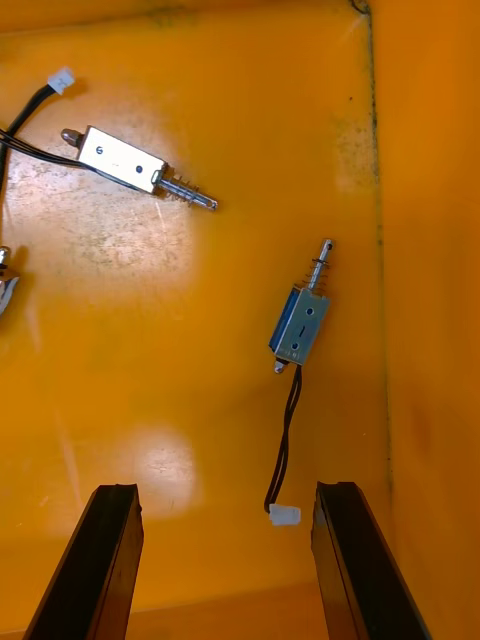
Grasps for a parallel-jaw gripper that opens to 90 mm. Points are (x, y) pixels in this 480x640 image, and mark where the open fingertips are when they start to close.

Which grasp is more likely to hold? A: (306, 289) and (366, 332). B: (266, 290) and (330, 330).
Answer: B

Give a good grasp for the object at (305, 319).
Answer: [[261, 290], [338, 319]]

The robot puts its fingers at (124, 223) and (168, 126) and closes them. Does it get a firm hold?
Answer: Yes

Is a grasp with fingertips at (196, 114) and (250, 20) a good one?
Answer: No

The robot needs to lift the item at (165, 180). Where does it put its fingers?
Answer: [[135, 220], [171, 134]]

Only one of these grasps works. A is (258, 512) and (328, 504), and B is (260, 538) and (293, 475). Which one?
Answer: B

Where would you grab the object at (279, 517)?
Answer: [[279, 468], [280, 546]]

